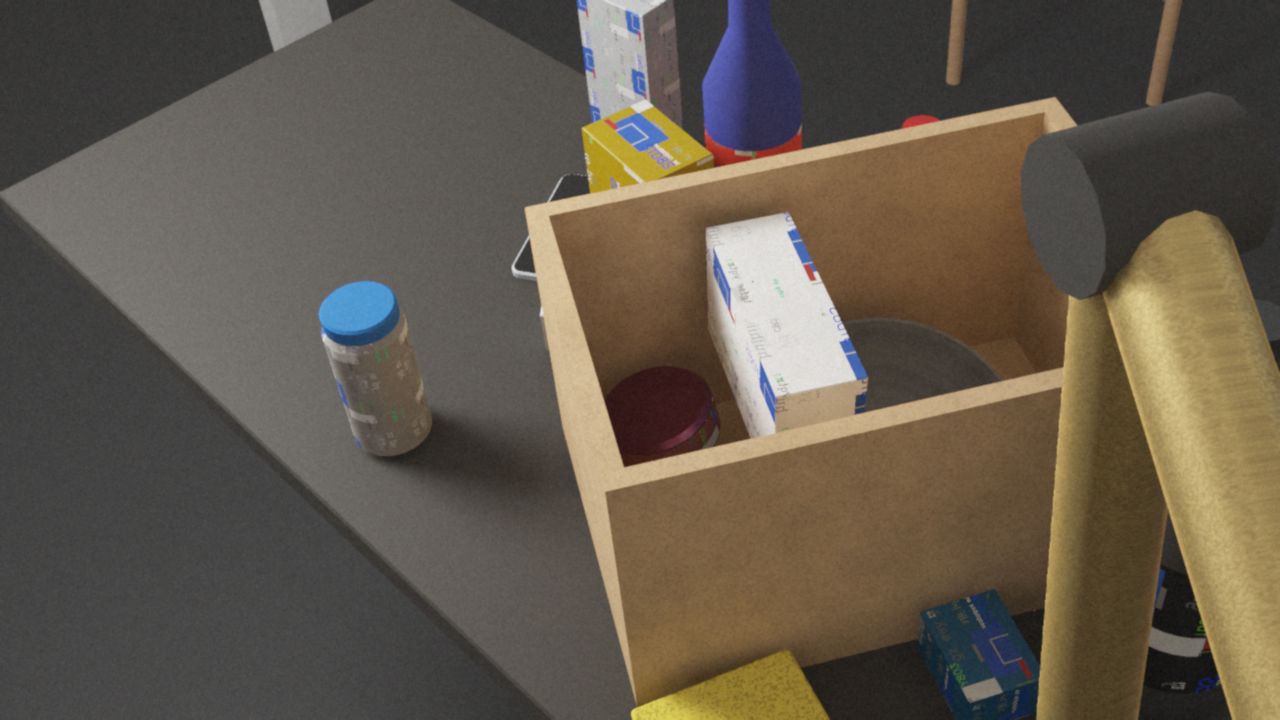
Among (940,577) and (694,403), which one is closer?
(940,577)

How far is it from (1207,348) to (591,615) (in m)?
0.612

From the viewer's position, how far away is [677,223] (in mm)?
1013

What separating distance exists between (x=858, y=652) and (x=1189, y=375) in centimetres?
53.9

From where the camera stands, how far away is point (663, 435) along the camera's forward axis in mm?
1026

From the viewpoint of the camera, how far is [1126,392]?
54.8 cm

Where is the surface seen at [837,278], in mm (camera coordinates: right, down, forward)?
(146, -60, 1084)

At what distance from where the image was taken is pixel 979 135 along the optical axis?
3.349 feet

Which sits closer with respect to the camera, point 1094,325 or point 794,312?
point 1094,325

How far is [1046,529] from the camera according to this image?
93.0cm

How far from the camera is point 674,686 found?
3.135ft

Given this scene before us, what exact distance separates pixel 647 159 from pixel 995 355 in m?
0.317

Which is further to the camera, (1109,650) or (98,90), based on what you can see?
(98,90)

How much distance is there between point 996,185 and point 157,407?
5.750 ft

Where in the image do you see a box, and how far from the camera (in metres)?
[980, 659], 0.922 metres

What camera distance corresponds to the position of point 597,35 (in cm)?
128.6

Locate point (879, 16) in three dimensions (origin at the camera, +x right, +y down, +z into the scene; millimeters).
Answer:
(505, -724, 3098)

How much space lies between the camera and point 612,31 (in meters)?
1.267
